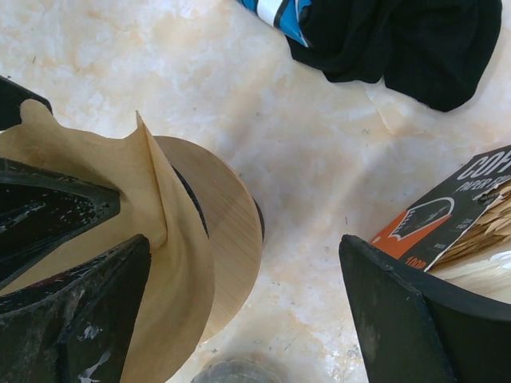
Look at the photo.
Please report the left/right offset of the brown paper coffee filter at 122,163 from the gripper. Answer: Left by 4.6 cm
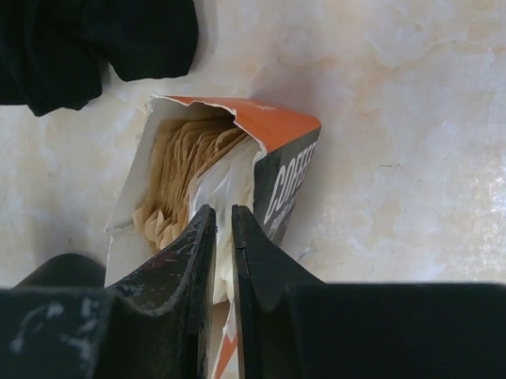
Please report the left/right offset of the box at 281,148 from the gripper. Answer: Right by 2.3 cm
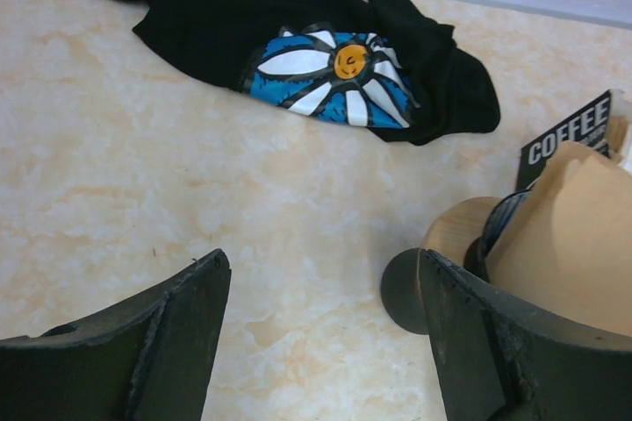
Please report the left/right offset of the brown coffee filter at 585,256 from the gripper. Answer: Right by 12.9 cm
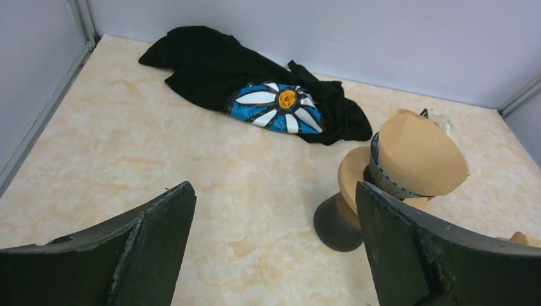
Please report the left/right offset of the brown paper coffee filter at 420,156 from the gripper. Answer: Right by 15.3 cm
